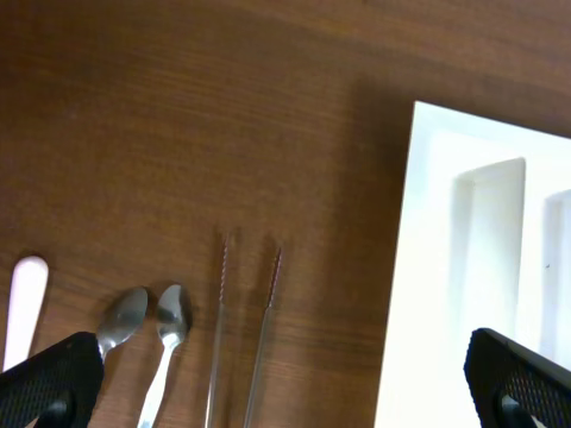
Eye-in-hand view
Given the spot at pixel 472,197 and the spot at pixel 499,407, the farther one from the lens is the spot at pixel 472,197.
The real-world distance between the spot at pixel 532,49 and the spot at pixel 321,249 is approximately 28.8 centimeters.
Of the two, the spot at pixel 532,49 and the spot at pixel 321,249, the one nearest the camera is the spot at pixel 321,249.
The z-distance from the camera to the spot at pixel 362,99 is 33.5 centimeters.
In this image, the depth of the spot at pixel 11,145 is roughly 29.2 centimeters.
